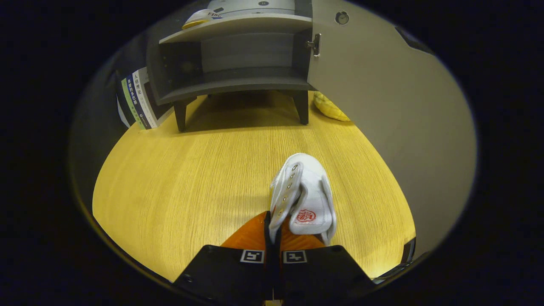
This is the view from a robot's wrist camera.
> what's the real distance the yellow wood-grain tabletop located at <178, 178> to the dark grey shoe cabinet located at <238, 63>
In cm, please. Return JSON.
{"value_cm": 44.8}
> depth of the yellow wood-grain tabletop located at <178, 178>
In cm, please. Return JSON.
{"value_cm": 21.9}
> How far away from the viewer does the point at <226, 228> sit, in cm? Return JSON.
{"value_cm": 16.8}
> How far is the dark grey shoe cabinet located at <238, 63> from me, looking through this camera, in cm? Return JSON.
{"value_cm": 36.2}
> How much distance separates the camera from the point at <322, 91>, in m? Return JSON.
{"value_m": 0.182}
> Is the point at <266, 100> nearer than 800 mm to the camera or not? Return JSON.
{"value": true}
